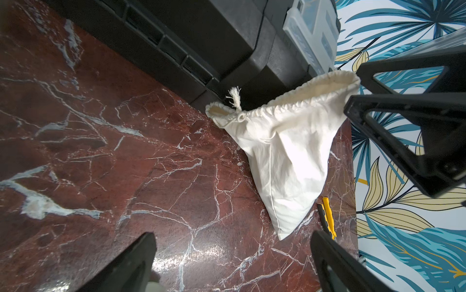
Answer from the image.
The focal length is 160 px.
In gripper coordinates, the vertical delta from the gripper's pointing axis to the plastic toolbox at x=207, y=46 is 10 centimeters up.
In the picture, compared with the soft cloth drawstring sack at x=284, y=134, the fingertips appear lower.
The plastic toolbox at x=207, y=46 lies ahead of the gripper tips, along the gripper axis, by 12 centimeters.
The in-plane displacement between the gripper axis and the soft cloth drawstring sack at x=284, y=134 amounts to 6 centimeters right and 1 centimeter up.
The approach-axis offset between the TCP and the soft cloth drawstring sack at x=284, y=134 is 11 centimeters.
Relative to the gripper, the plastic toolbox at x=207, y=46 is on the left.
